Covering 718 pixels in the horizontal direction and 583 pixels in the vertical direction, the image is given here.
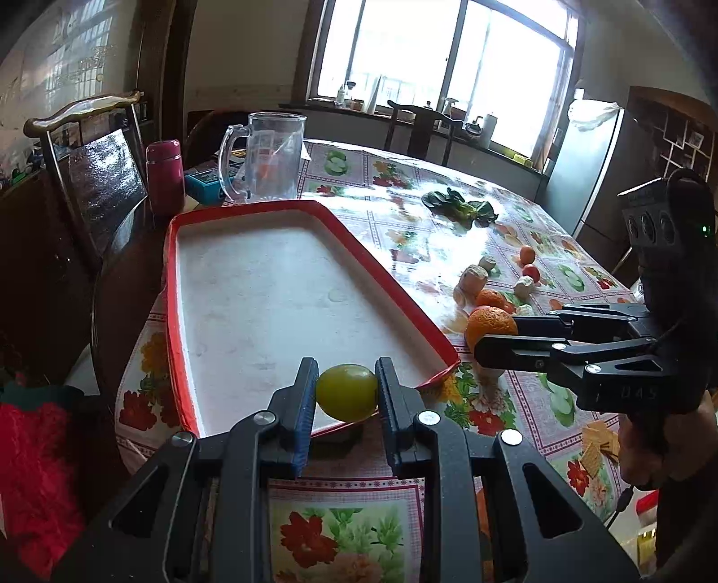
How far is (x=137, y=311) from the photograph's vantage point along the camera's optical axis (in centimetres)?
24.5

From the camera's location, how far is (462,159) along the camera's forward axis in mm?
1532

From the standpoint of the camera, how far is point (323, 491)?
142 millimetres

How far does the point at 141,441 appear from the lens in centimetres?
14.1

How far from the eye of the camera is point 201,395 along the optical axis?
173 millimetres

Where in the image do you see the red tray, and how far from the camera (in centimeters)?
(180, 314), 21.9 centimeters

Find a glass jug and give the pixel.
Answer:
[269, 157]

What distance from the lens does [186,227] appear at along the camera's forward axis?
0.30 m

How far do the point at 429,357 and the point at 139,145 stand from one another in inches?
36.23

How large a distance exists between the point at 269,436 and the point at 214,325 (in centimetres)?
17.6

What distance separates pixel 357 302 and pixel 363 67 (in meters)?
1.83

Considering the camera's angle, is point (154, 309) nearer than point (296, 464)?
No

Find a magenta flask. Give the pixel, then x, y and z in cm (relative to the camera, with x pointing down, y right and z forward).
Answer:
(164,176), at (-20.0, -30.6, 36.5)

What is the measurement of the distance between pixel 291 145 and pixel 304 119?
4.0cm

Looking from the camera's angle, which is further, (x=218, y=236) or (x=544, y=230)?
(x=544, y=230)

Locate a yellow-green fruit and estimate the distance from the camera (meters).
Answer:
[346,398], 0.105 meters

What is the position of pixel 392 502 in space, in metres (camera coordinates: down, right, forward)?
(0.136, 0.031, 0.141)

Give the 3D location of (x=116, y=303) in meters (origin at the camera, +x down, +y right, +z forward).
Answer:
(0.011, -0.275, 0.247)

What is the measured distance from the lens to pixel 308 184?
1.574ft

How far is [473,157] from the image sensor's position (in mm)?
1517

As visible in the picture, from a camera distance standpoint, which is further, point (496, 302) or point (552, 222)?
point (552, 222)
